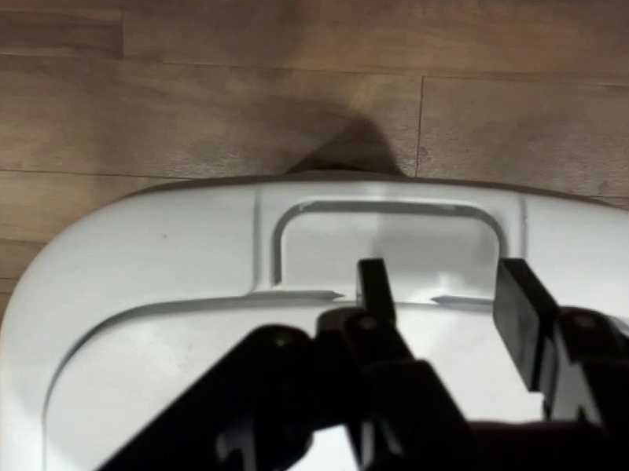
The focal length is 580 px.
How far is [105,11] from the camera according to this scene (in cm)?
76.1

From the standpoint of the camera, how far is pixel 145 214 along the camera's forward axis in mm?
214

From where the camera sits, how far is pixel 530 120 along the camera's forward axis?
2.509 feet

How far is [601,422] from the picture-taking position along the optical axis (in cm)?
8.7

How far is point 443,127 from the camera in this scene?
0.770 meters

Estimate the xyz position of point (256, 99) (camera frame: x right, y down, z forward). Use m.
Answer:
(-0.076, -0.181, 0.772)

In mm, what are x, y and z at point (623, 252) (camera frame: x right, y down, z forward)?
(118, 6, 216)

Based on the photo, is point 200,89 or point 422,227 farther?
point 200,89

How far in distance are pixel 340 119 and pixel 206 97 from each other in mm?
181

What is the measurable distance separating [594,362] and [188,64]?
0.743 m

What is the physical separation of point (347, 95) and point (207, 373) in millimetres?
695

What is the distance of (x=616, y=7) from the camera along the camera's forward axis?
0.739 m

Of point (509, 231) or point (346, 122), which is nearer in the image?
point (509, 231)

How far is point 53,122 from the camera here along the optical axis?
0.786 meters

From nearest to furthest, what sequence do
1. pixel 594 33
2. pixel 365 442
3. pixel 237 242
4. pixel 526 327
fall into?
pixel 365 442 → pixel 526 327 → pixel 237 242 → pixel 594 33

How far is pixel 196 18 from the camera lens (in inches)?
29.87

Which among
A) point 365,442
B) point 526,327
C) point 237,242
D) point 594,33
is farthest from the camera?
point 594,33

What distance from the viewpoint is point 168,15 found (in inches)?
29.88

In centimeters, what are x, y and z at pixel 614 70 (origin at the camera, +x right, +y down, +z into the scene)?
(39.8, -22.0, 75.1)

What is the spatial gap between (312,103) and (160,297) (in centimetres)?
59.6

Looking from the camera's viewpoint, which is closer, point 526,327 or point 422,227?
point 526,327

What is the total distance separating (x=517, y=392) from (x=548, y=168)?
24.78 inches
